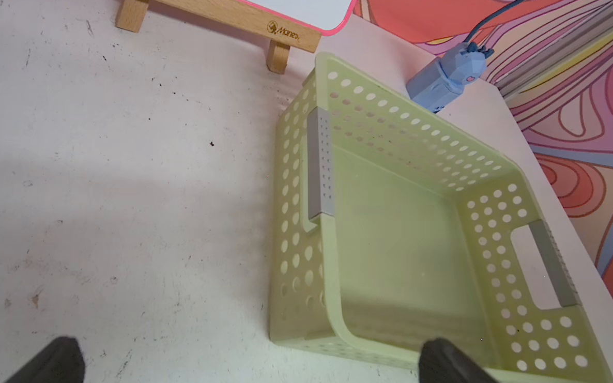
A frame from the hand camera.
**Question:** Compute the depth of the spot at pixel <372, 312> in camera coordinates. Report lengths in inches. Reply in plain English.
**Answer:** The spot at pixel <372, 312> is at a depth of 12.4 in.

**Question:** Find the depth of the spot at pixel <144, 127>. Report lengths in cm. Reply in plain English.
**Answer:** Along the camera's viewing axis, the spot at pixel <144, 127> is 24.7 cm out.

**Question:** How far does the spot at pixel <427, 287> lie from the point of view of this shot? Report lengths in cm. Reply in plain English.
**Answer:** From where the picture was taken, the spot at pixel <427, 287> is about 37.4 cm away.

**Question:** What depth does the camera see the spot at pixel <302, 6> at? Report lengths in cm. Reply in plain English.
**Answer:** Measured from the camera, the spot at pixel <302, 6> is 33.4 cm away.

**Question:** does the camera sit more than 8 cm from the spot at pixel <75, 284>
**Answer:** yep

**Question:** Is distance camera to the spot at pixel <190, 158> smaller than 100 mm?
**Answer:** nope

